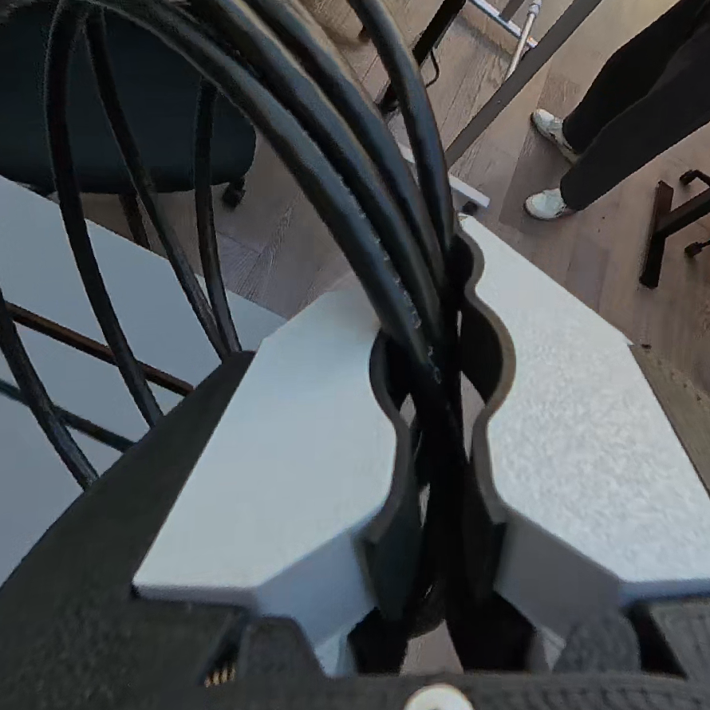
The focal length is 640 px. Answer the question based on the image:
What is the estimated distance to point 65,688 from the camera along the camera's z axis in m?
0.065

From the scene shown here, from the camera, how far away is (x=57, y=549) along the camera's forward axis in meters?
0.076

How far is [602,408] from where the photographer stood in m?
0.083

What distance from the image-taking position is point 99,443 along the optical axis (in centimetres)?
92.8

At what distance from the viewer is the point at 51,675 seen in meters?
0.066

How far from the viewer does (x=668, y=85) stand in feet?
5.587

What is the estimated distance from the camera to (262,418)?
8.8 cm

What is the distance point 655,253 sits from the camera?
2.430 meters

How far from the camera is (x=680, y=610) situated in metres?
0.062
